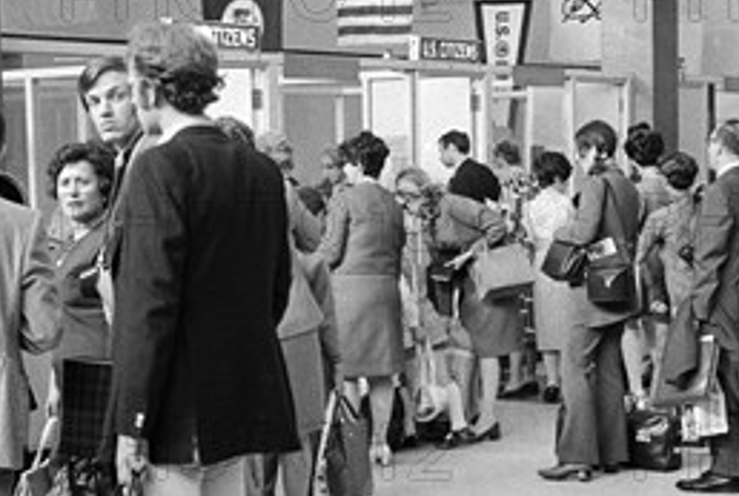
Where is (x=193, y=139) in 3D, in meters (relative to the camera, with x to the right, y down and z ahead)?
(-0.39, -0.24, 3.80)

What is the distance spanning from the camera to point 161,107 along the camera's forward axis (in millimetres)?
3880

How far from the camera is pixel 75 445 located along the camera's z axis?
4505 mm

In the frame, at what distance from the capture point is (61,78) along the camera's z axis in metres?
9.65

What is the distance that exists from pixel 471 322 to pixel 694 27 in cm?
1101

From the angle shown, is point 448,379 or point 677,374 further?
point 448,379

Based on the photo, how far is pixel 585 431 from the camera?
7729 mm

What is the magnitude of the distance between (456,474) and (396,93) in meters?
3.14

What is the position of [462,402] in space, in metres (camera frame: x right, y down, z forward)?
(0.48, 0.79, 8.86)

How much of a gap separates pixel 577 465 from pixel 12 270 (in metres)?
4.17

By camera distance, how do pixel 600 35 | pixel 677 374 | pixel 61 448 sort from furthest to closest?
pixel 600 35, pixel 677 374, pixel 61 448

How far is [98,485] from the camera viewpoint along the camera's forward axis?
412 centimetres

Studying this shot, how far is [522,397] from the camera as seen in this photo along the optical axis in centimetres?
1052

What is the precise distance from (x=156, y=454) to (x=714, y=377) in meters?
4.06

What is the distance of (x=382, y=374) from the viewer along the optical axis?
766cm

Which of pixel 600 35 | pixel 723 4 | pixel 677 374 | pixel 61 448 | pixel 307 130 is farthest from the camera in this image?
pixel 723 4

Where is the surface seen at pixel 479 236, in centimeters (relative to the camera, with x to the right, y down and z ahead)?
(57, -6, 892)

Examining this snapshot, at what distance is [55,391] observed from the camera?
4407 mm

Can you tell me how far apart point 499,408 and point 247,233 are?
640 centimetres

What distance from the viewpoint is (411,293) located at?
26.9ft

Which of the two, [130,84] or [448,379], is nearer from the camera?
[130,84]

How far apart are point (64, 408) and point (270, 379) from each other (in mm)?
948

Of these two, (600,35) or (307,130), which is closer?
(600,35)
